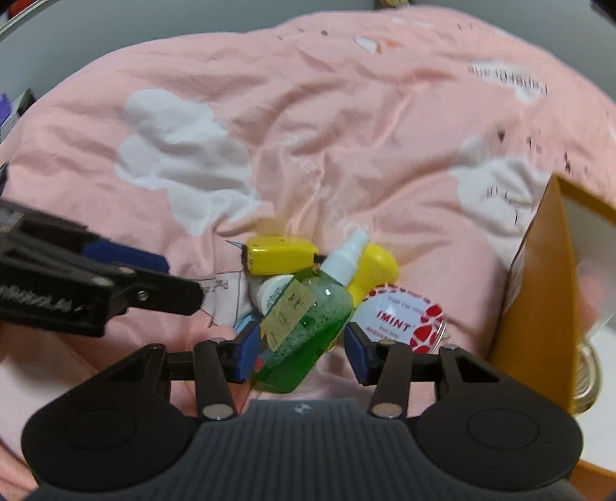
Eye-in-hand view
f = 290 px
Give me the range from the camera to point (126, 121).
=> That's 194 millimeters.
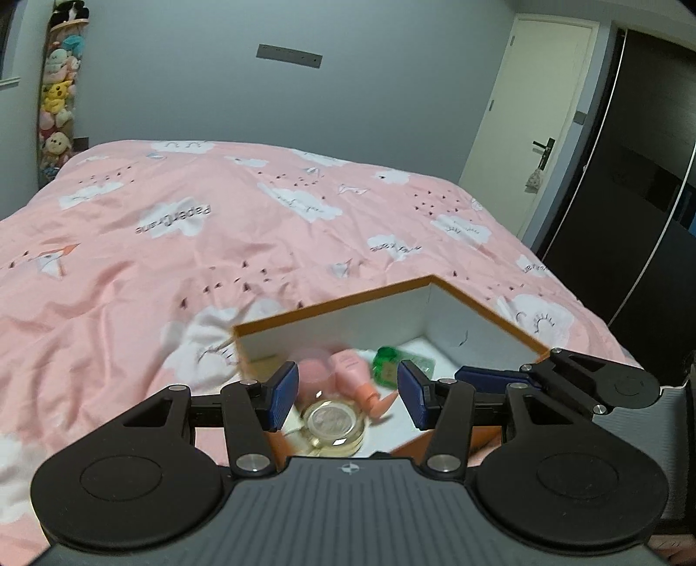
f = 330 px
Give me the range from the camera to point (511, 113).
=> That's 2038 millimeters.
